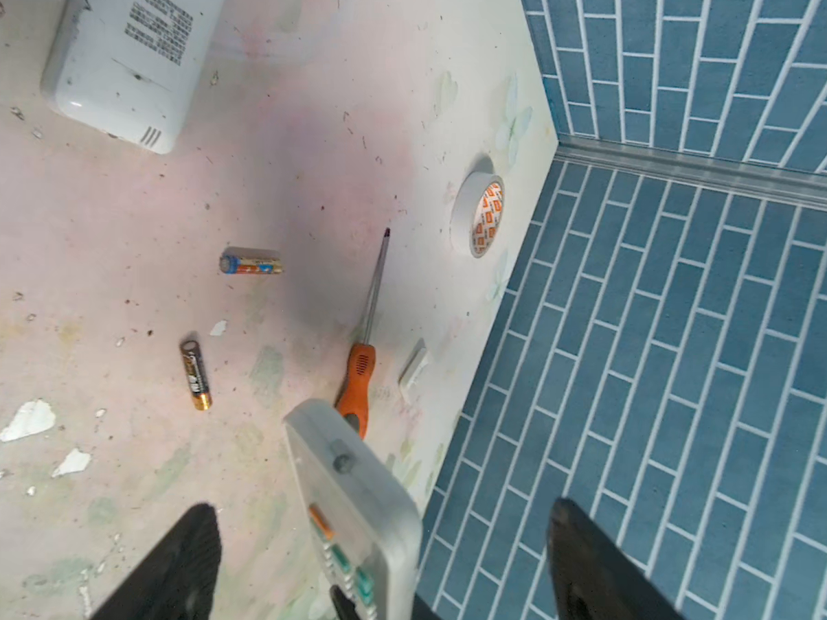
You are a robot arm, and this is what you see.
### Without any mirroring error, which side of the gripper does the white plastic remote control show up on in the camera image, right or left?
left

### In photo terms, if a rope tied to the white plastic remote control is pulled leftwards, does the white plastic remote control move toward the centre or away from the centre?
away from the centre

